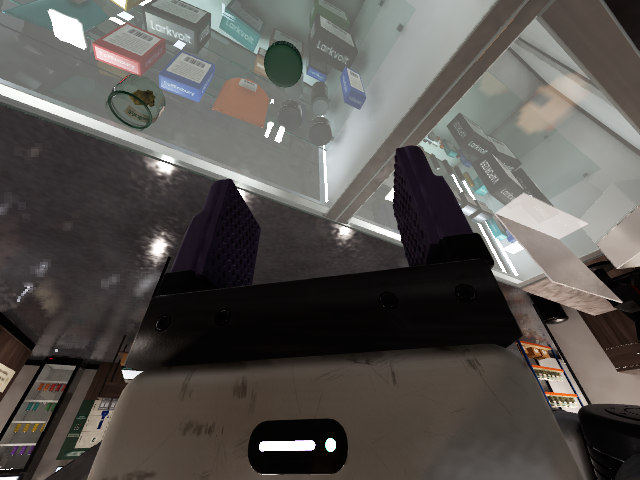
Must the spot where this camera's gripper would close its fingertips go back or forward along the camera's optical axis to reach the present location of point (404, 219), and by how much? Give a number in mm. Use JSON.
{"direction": "back", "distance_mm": 21}

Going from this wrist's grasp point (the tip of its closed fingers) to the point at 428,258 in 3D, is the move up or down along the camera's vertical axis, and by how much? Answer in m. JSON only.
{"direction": "down", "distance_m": 0.029}

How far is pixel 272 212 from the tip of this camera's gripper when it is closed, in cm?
199.1

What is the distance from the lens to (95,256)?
8.212 feet

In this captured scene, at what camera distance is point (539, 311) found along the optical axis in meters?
3.293

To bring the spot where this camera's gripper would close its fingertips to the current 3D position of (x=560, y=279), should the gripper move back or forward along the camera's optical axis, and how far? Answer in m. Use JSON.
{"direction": "forward", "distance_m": 0.410}

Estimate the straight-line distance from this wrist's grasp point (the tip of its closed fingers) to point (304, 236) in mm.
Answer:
2202

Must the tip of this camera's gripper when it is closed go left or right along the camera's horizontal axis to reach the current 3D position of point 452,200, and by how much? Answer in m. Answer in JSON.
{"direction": "right", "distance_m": 0.045}

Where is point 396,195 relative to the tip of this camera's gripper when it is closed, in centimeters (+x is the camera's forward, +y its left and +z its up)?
(-0.8, -3.7, -0.2)

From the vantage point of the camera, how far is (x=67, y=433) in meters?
5.117

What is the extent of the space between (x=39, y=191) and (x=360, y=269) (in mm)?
2735

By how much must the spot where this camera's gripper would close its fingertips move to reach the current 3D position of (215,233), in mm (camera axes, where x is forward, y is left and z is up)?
(-29, 40, -21)

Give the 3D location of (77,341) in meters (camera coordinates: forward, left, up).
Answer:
(4.541, 4.305, -1.802)

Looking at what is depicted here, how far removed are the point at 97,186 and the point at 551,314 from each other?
189.36 inches

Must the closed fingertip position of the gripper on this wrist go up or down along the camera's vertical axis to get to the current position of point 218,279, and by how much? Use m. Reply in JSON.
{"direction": "down", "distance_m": 0.038}

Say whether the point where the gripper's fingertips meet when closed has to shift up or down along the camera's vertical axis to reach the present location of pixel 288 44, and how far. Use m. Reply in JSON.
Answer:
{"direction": "up", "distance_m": 0.256}

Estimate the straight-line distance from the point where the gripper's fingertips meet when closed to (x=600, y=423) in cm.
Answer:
29.1

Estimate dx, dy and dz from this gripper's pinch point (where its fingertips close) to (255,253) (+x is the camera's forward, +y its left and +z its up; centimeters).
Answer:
(0.5, 3.3, -3.0)

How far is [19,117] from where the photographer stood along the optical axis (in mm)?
1431

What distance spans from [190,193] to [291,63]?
1774 mm
